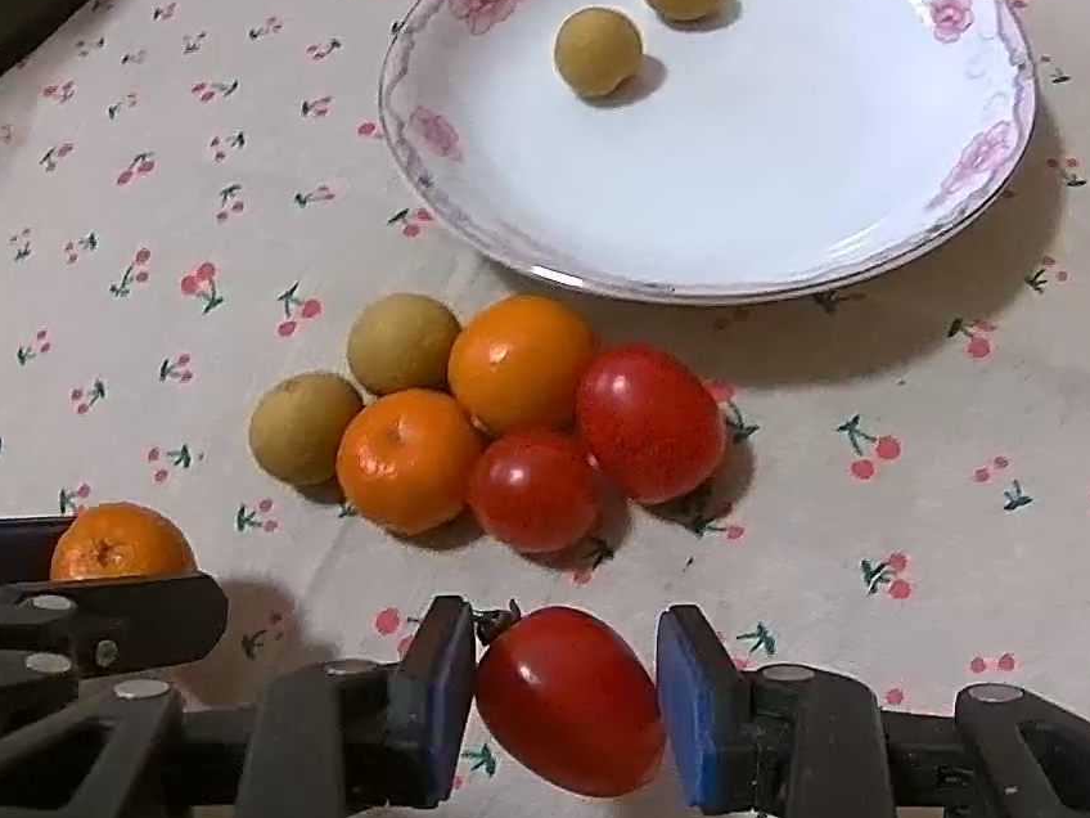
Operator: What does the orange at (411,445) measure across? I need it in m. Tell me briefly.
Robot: The breadth of the orange at (411,445) is about 0.03 metres.
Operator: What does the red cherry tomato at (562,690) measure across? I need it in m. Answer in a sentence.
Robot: The breadth of the red cherry tomato at (562,690) is about 0.03 metres.
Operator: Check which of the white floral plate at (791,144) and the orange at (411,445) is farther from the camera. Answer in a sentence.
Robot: Comparing the orange at (411,445) and the white floral plate at (791,144), the more distant object is the white floral plate.
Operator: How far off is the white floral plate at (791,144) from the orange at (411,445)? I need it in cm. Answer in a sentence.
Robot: The distance separating the orange at (411,445) and the white floral plate at (791,144) is roughly 14 centimetres.
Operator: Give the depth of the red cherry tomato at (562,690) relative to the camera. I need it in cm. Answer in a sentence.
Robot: From the viewpoint of this photo, the red cherry tomato at (562,690) is 13 centimetres away.
